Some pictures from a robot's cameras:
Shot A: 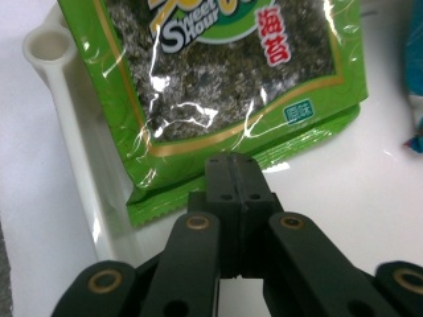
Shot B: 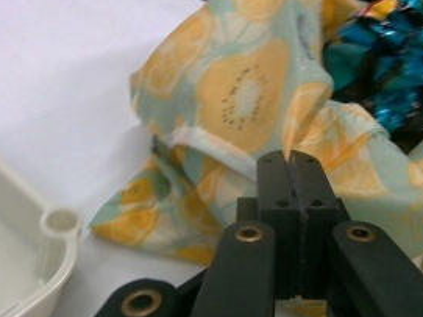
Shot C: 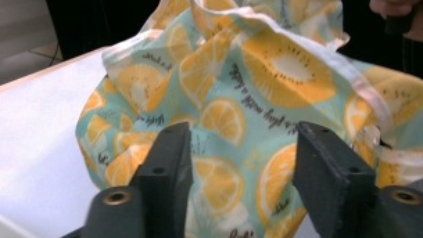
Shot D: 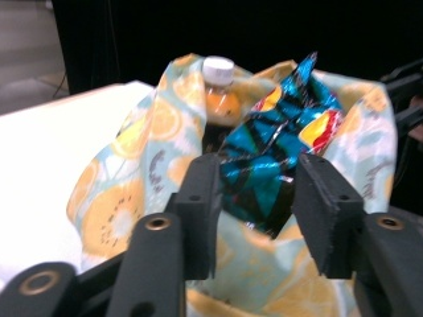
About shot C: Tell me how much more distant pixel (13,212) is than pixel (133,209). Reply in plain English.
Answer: Pixel (13,212) is 22.1 cm farther back.
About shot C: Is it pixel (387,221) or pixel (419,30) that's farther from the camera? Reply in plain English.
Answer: Pixel (419,30), by depth.
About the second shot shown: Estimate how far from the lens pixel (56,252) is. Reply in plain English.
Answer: 15.4 cm, roughly.
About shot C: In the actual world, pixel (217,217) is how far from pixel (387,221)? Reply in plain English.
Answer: Somewhere around 13.6 cm.
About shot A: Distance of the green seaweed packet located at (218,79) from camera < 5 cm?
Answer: no
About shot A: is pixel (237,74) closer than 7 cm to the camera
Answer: no
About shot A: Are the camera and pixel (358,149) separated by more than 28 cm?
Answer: no
